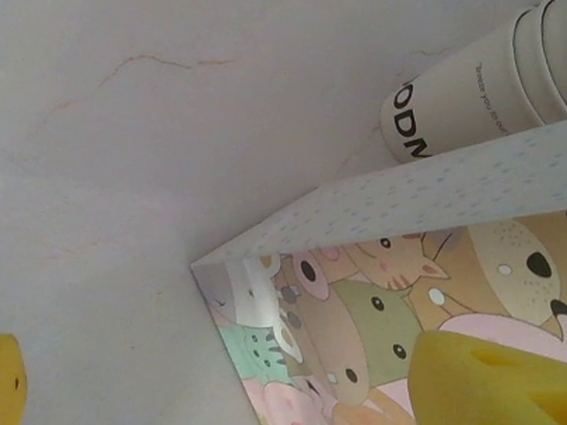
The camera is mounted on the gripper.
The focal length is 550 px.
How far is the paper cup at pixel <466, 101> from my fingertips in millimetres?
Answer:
Around 290 millimeters to the paper cup at pixel <466, 101>.
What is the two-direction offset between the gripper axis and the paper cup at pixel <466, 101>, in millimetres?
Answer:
In the gripper frame, pointing the fingers straight at the paper cup at pixel <466, 101> calls for a shift of 152 millimeters to the right and 41 millimeters down.
